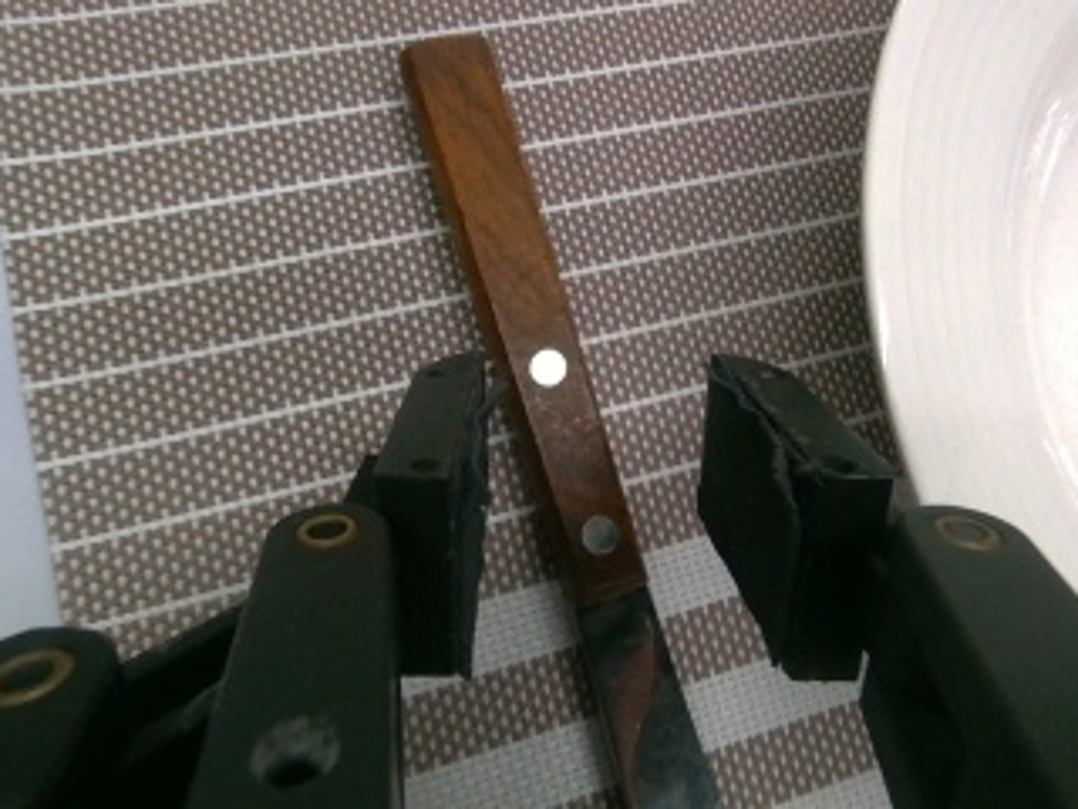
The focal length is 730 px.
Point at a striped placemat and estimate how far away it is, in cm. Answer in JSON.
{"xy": [240, 294], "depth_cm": 12.1}
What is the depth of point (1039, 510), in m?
0.102
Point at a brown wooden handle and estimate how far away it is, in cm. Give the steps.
Pixel: (449, 65)
Edge pixels: (486, 329), (567, 304)
Size in the image = √((567 - 486)² + (329 - 304)²) = 85 px
Real size ≈ 1.4 cm
Depth = focal length · real size / size in the image = 730 · 1.4 / 85 = 12.0 cm
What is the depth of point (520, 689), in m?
0.116
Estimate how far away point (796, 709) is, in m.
0.121
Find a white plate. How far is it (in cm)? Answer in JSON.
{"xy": [1049, 170], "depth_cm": 13.2}
